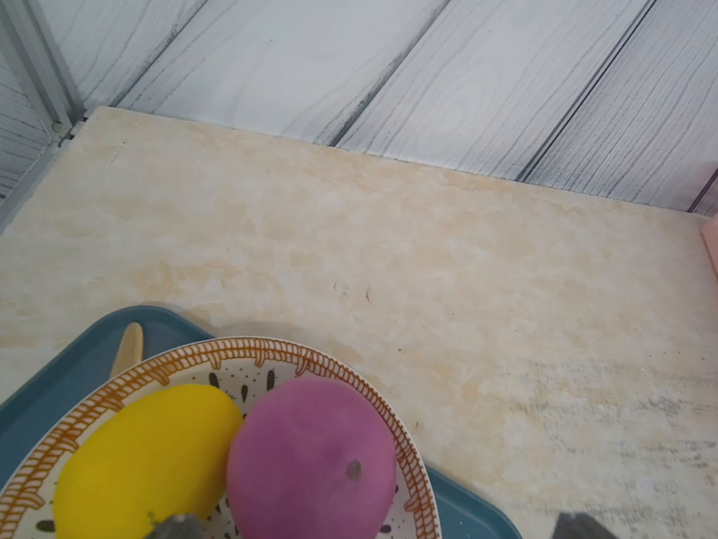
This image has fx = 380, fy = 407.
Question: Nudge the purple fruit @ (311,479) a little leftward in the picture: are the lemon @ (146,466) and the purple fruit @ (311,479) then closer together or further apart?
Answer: closer together

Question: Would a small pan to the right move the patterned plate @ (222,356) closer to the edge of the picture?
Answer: yes

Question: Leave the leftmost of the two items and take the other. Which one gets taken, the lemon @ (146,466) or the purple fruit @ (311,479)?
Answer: the purple fruit

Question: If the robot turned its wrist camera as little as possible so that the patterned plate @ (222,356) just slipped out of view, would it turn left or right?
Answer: right

